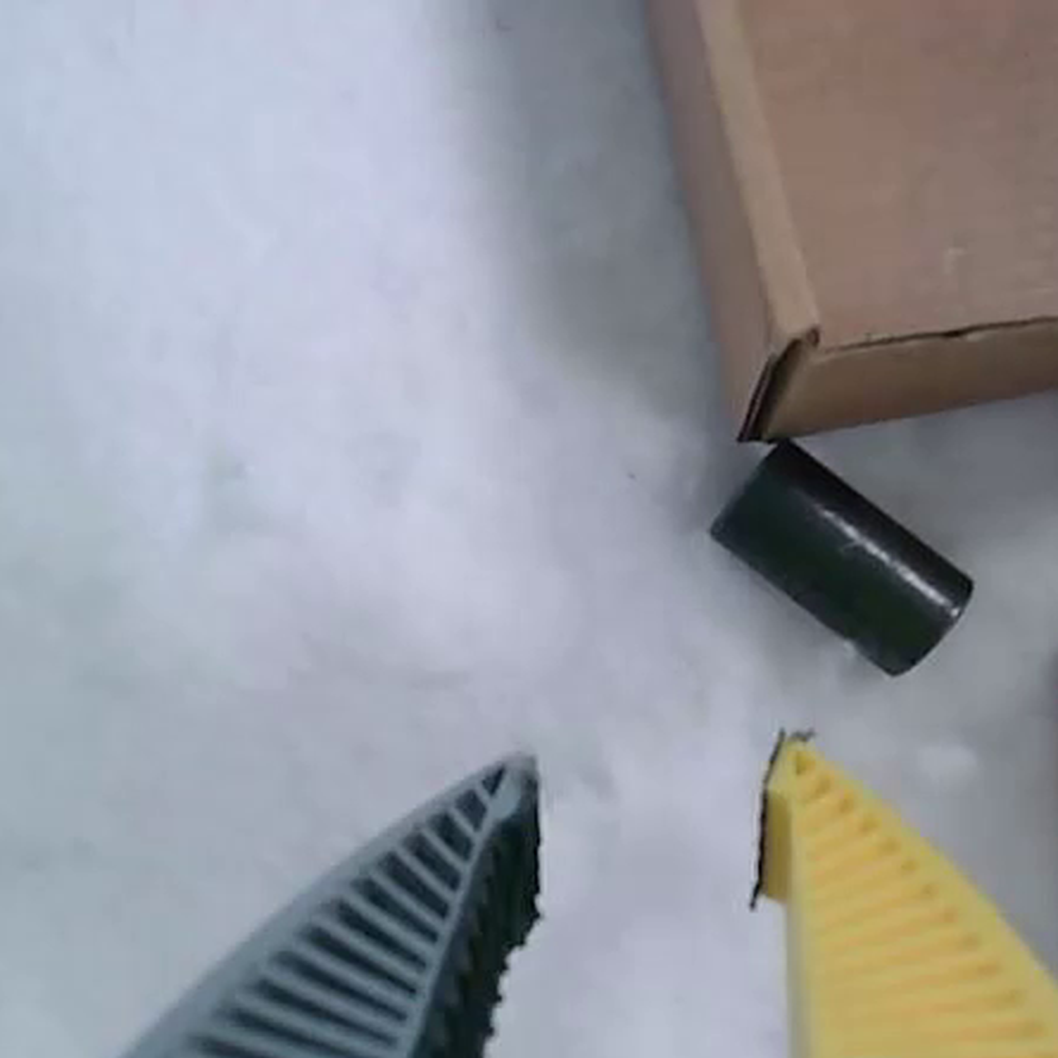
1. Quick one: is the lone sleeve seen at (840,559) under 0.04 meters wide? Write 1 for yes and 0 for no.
1
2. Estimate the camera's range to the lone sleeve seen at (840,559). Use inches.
I'd say 6 inches.
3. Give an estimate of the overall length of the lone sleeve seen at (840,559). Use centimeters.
It's about 4 centimeters long.
